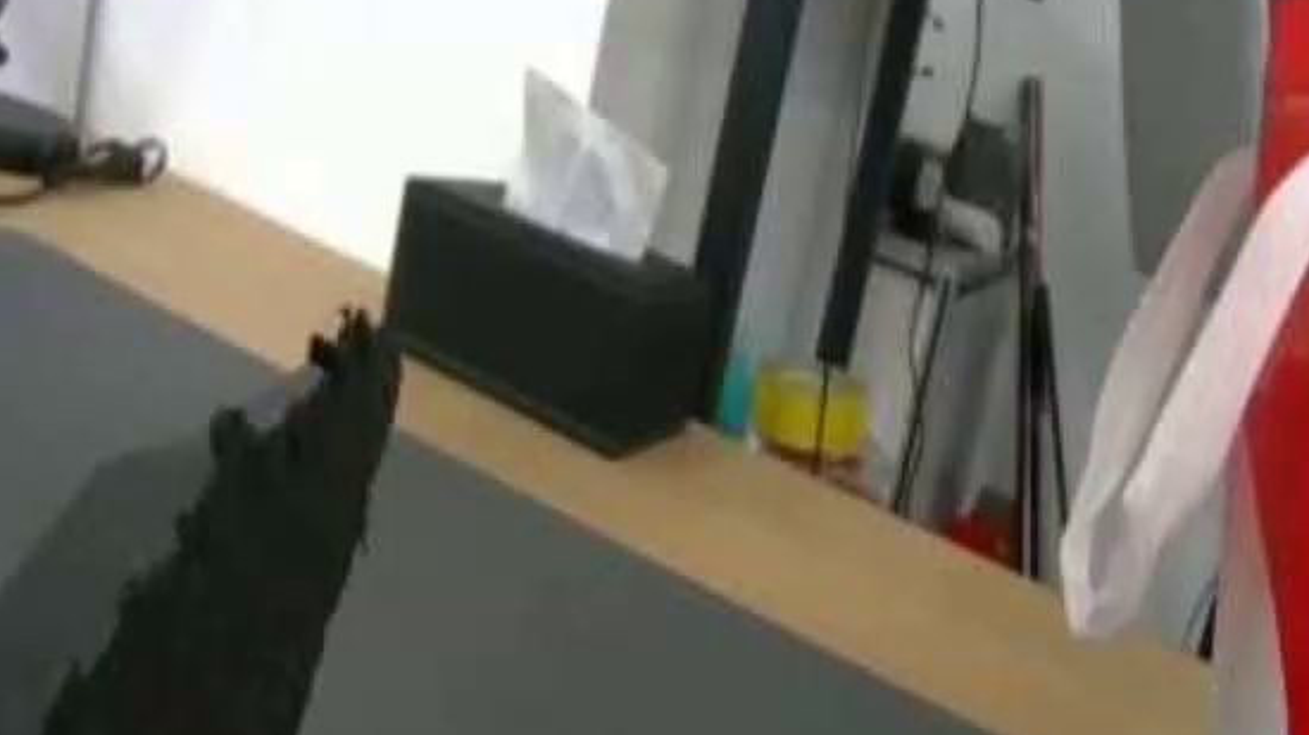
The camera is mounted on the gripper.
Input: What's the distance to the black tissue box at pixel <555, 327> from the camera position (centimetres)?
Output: 79.0 centimetres
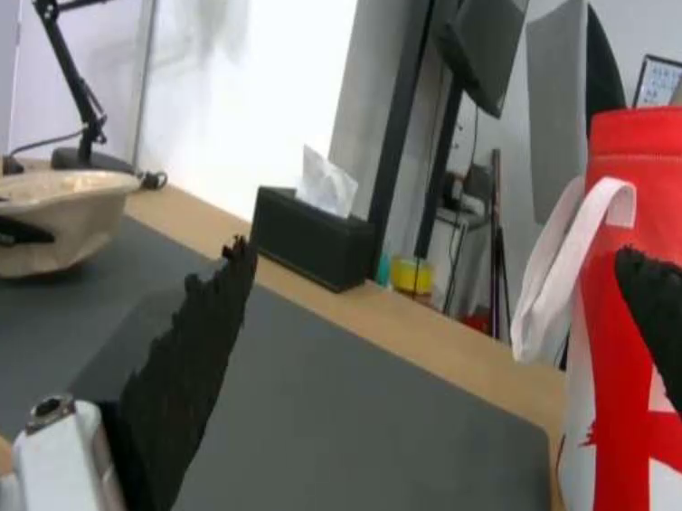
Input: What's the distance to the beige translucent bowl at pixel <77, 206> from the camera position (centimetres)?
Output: 48.9 centimetres
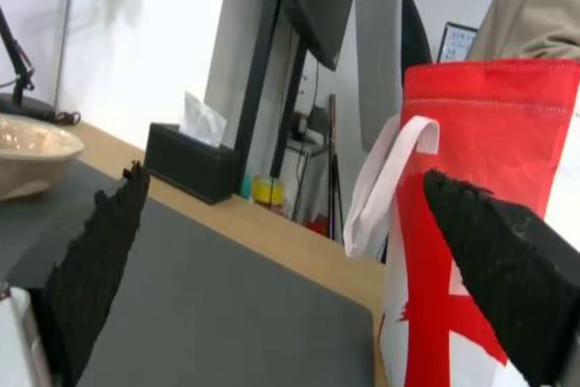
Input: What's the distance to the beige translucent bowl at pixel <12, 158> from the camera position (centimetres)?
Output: 48.3 centimetres
